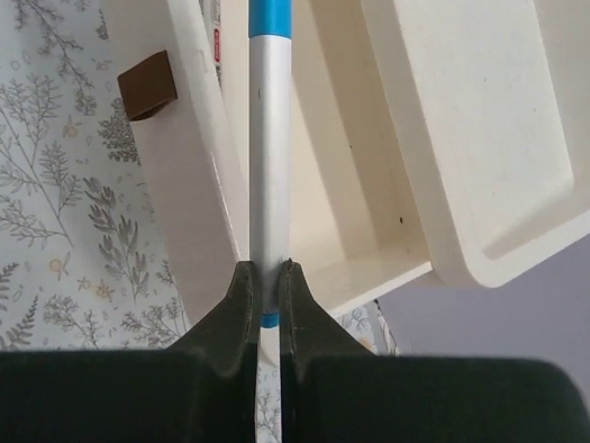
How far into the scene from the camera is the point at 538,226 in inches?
10.93

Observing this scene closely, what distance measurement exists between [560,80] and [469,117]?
0.126m

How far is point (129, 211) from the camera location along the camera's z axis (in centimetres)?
37.1

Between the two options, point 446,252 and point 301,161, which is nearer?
point 446,252

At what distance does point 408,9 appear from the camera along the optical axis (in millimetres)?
217

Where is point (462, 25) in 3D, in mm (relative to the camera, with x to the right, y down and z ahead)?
(100, -117, 264)

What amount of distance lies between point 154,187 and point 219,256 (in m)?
0.063

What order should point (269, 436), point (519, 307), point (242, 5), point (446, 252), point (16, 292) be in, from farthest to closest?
point (519, 307), point (16, 292), point (242, 5), point (446, 252), point (269, 436)

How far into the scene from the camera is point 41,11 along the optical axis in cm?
33.9

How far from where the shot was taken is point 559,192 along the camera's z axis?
32.3 cm

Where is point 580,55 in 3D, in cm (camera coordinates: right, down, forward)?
(20.3, -11.8, 31.8)

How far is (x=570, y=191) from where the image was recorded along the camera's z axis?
0.329 metres

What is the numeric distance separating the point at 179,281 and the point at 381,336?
38.1cm

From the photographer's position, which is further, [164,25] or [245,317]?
[164,25]

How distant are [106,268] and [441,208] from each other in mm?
266

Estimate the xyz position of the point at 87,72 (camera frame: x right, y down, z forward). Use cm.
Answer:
(-17.3, -12.4, 35.7)

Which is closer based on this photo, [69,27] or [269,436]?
[269,436]

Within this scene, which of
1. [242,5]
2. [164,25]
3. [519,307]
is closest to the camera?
[164,25]

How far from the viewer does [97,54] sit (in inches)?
14.30

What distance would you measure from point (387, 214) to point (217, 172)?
0.179 meters

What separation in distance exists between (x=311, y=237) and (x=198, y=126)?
0.129 meters

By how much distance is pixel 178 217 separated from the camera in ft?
0.684

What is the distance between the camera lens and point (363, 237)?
12.14 inches
